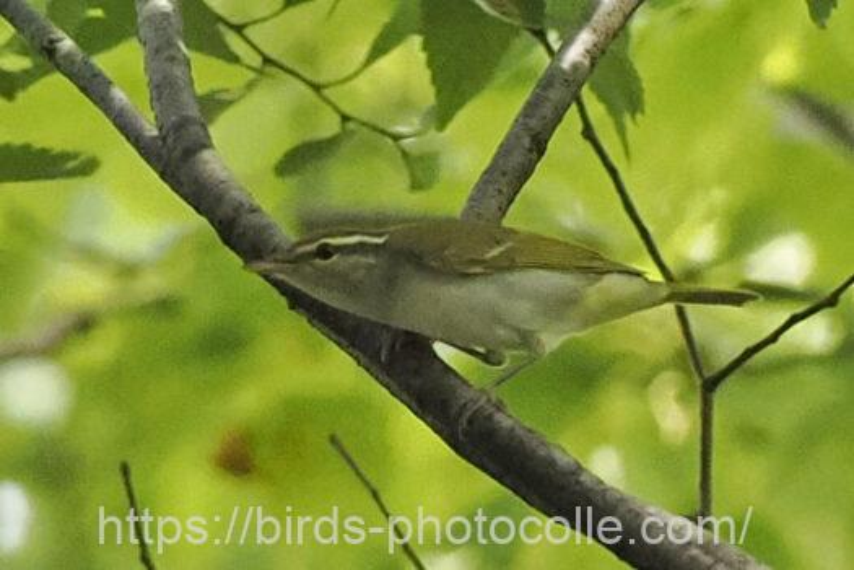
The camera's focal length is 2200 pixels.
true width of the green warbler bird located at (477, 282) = 0.030 meters.
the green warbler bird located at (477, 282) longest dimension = 0.119 meters.
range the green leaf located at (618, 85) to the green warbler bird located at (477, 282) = 0.060 meters.
